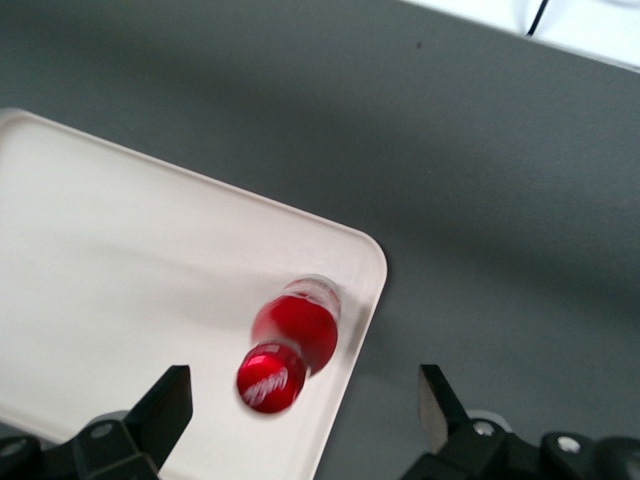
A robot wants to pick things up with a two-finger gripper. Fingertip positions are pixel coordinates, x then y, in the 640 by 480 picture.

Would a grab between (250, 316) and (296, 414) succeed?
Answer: Yes

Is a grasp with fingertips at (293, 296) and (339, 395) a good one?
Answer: No

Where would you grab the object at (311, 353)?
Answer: [[239, 327], [329, 371]]

